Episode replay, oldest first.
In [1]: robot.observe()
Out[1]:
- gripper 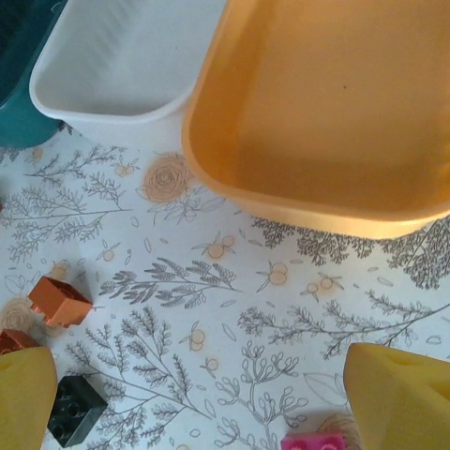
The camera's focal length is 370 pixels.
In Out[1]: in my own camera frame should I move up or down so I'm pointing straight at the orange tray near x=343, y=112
up

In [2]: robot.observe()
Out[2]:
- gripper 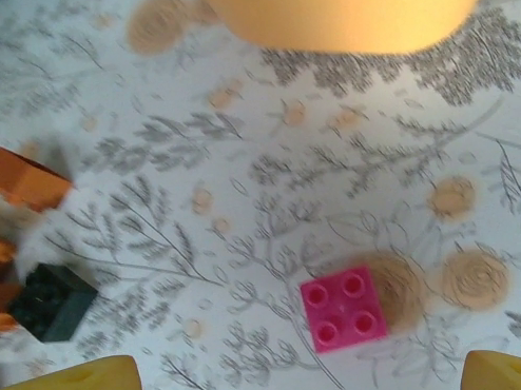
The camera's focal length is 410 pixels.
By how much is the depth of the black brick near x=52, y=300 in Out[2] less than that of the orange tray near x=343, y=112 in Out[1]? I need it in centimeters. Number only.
5.2

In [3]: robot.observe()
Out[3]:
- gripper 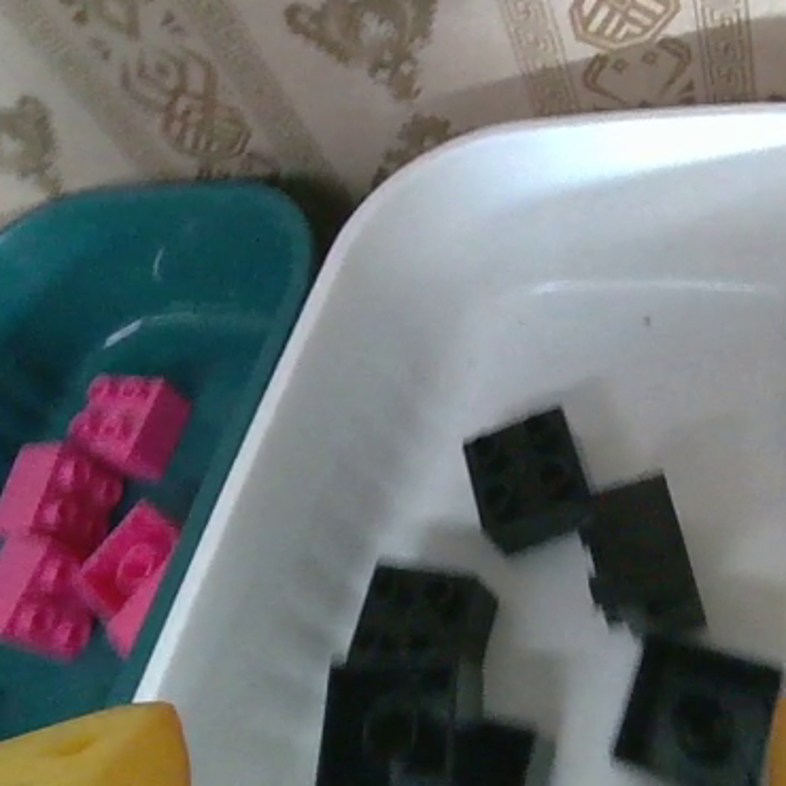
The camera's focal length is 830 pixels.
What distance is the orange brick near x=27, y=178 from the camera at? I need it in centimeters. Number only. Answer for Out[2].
22.4

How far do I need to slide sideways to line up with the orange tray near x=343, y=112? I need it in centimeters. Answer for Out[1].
right: 10.6

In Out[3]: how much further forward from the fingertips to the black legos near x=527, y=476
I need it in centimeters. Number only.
13.3

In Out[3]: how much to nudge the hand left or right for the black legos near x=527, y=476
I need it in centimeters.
right: 1.6

